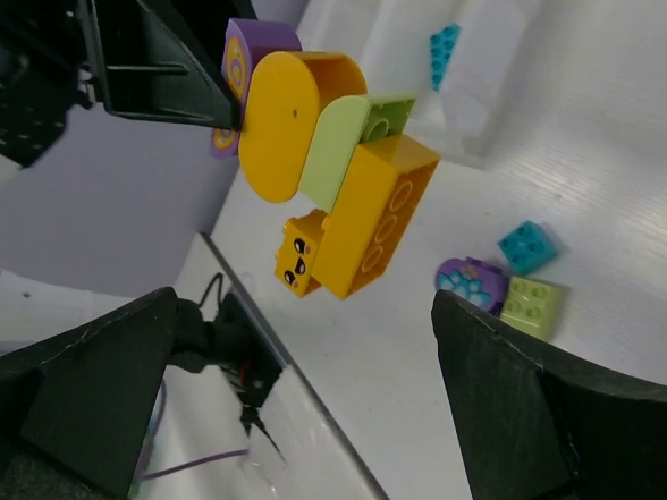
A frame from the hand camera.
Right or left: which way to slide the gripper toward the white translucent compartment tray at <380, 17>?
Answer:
Right.
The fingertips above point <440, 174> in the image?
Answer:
No.
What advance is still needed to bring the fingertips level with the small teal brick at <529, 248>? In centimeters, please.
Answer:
13.9 centimeters.
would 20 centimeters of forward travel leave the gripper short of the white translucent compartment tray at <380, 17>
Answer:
Yes.
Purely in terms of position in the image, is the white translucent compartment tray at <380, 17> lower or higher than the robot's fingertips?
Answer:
Higher.
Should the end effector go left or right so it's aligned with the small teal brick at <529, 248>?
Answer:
Right.
